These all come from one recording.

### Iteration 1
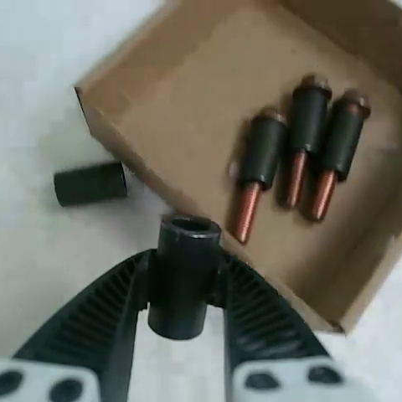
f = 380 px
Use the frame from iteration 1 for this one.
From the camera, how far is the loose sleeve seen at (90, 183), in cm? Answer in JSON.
{"value_cm": 19.4}
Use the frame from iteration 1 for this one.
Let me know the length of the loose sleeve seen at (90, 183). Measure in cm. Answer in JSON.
{"value_cm": 3.6}

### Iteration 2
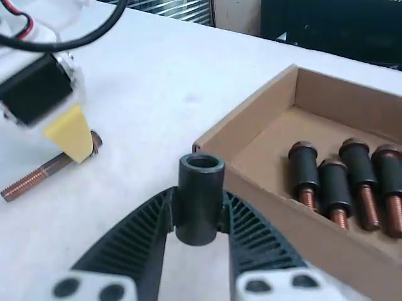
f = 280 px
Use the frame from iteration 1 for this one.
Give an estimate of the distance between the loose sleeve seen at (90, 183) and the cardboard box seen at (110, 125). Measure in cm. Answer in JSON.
{"value_cm": 3.8}
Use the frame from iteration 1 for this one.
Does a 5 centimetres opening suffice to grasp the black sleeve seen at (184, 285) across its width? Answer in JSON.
{"value": true}
